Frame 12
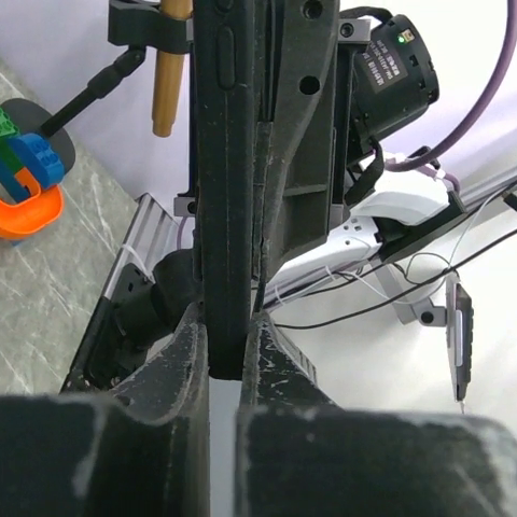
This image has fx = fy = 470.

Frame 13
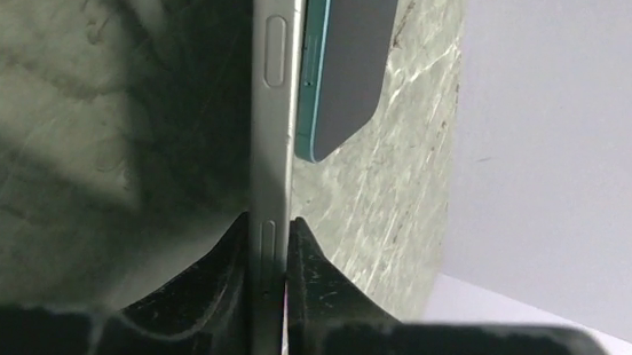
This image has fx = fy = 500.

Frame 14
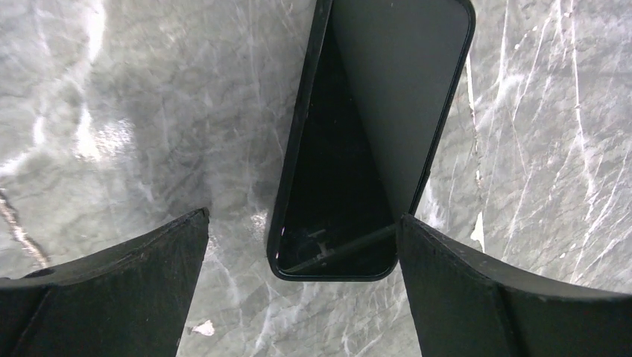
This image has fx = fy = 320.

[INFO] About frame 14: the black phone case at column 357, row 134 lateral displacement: Right by 2.6 cm.
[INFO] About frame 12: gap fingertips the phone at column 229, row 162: 6.0 cm.
